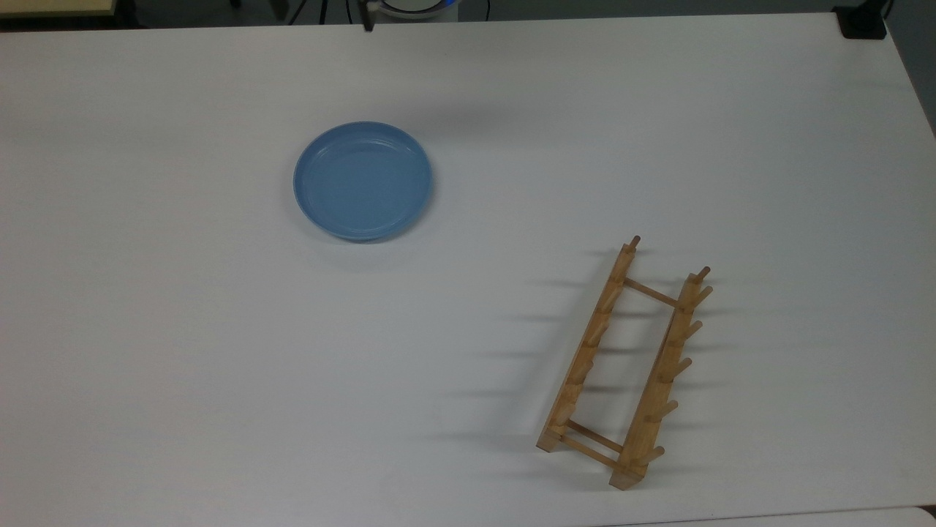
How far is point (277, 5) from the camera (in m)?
0.64
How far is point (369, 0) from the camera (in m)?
0.62
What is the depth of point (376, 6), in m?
0.63
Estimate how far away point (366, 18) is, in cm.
63.3
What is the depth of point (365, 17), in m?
0.63
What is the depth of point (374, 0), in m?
0.63
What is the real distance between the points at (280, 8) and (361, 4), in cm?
9.3
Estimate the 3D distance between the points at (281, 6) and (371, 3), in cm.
10.1
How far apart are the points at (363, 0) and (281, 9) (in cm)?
10.0
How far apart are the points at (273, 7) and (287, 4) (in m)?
0.02
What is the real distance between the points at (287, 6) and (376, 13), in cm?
10.1
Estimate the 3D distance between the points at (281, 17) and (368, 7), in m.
0.10
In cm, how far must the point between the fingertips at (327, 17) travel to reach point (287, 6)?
4.4
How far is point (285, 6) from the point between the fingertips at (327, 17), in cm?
4.4
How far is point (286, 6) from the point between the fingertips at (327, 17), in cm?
4.4
